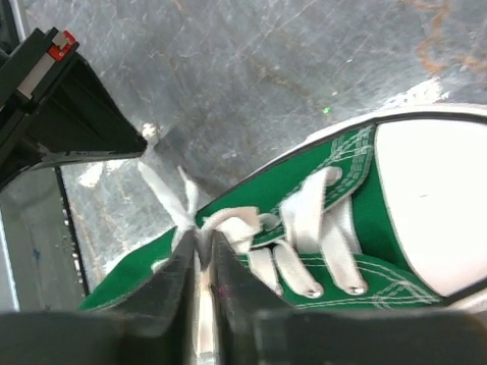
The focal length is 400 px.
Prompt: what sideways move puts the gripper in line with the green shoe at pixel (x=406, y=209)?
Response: Right: 7.5 cm

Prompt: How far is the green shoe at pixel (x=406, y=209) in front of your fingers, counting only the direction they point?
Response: 0.7 cm

